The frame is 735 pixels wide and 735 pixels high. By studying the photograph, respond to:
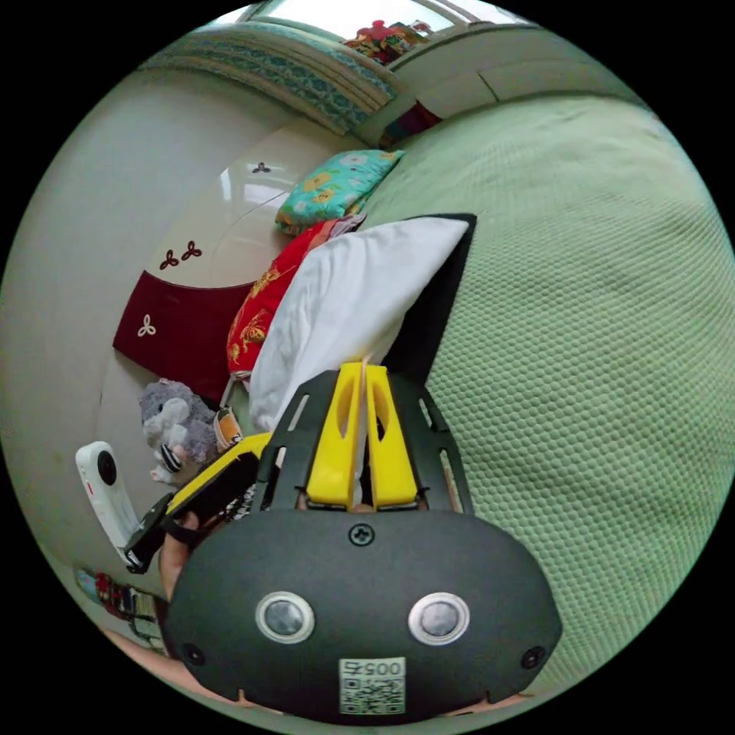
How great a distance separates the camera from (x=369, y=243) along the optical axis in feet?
1.17

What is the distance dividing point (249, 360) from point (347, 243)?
50.3 cm

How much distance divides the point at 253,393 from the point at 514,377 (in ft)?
1.44

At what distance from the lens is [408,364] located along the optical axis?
0.855 feet

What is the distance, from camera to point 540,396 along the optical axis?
156mm

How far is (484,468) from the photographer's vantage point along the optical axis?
170mm

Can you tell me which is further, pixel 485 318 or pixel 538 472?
pixel 485 318

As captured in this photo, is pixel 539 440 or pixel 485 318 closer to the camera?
pixel 539 440

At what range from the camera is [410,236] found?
0.30 meters

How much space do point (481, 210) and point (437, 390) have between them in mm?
321

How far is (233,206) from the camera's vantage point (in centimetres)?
87.5

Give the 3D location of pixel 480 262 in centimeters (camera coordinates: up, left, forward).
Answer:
(14.4, -14.9, 24.2)

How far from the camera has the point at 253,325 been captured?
69.9 centimetres

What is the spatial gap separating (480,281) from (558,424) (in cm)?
18.8

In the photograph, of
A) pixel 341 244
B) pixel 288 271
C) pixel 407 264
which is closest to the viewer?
pixel 407 264

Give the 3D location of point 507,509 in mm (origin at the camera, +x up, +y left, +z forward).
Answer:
(-119, -121, 140)

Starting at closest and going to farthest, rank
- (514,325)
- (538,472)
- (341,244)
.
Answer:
(538,472) < (514,325) < (341,244)

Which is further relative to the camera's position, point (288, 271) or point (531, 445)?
point (288, 271)

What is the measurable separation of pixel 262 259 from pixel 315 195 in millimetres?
479

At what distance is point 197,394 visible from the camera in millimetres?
867

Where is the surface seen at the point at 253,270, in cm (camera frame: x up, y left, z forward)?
(57.1, 65.3, 103.7)

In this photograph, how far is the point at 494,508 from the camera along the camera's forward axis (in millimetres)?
148

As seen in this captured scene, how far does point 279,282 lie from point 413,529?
86.2cm
